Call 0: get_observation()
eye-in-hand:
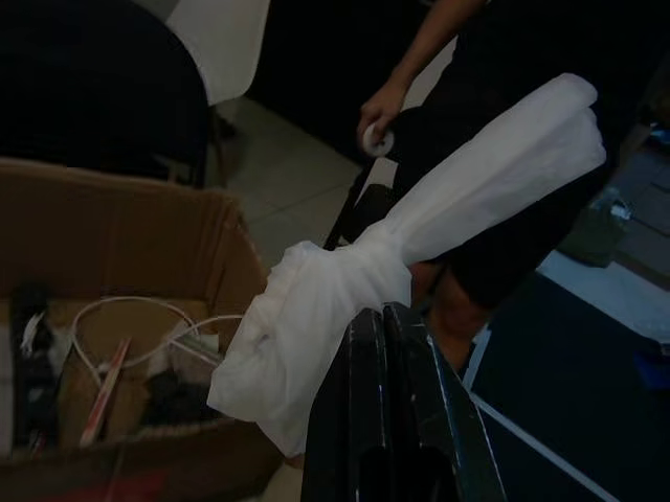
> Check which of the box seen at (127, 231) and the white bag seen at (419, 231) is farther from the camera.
The box, by depth.
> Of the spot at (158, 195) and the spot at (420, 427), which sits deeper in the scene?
It's the spot at (158, 195).
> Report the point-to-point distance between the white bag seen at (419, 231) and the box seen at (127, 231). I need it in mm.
About 406 millimeters, straight-line.
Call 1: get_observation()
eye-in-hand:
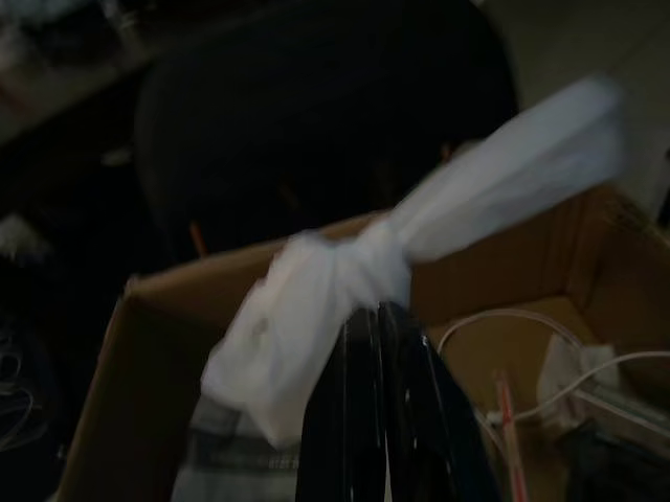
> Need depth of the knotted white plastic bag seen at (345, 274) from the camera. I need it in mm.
It's roughly 114 millimeters from the lens.
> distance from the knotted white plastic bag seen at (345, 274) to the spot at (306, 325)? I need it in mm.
approx 17 millimeters
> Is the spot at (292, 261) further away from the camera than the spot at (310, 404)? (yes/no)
Yes
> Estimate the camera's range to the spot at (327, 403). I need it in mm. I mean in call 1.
It's about 74 millimeters away.
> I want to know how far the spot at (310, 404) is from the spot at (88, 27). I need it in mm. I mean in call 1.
Roughly 1049 millimeters in a straight line.
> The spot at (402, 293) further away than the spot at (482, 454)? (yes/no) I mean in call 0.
Yes
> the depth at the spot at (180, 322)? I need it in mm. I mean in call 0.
It's 485 millimeters away.
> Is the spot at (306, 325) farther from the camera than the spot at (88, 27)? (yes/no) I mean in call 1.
No
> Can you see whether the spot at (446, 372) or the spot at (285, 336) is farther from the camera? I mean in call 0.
The spot at (285, 336), I'd say.
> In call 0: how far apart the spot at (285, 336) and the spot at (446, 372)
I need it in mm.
Roughly 51 millimeters.
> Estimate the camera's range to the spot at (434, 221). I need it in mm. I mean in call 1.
Approximately 123 millimeters.
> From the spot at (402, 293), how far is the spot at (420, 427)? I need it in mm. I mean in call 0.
Looks like 52 millimeters.
